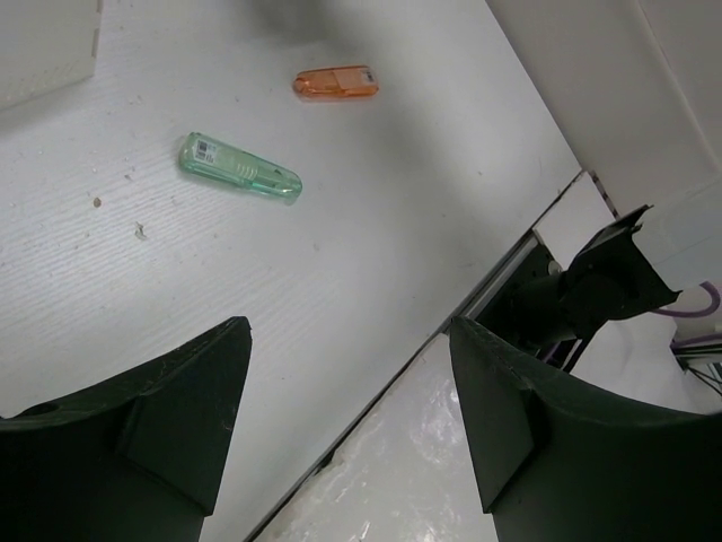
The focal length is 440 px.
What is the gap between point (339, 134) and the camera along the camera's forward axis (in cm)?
37.3

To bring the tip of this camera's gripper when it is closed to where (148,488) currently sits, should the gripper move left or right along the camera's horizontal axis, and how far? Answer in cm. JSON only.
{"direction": "left", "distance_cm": 3.4}

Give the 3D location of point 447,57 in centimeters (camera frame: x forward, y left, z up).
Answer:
(49.9, -9.5, 25.0)

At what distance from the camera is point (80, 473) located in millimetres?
62

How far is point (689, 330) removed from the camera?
0.64 meters

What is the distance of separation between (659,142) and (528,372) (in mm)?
611

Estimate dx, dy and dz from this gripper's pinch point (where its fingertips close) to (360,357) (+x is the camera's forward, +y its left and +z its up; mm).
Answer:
(178, -3, -43)

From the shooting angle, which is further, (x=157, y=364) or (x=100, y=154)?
(x=100, y=154)

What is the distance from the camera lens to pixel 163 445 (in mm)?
86

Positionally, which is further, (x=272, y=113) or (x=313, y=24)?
(x=313, y=24)

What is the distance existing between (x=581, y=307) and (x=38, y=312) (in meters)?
0.37

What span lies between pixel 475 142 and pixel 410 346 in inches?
10.08

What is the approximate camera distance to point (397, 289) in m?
0.36

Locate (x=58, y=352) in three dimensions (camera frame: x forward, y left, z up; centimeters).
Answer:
(22.4, 15.7, -3.9)

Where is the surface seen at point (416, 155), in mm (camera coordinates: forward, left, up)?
(424, -51, 117)

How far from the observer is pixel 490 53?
1.827ft

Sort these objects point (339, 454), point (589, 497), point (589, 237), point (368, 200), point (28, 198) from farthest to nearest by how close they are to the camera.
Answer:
point (589, 237), point (368, 200), point (339, 454), point (28, 198), point (589, 497)

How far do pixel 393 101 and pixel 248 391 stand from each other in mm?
301

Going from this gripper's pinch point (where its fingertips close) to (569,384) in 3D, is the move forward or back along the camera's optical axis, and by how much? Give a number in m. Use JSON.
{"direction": "back", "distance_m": 0.063}

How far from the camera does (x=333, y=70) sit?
1.226 feet

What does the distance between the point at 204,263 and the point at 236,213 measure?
0.04 meters

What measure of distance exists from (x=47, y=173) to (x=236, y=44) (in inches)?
6.79

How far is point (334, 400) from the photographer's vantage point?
12.06 inches

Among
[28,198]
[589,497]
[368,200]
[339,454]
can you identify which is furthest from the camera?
[368,200]

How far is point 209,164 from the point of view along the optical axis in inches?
11.22

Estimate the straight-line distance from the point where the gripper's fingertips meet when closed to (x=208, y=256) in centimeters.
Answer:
16.5

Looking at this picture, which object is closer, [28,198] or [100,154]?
[28,198]
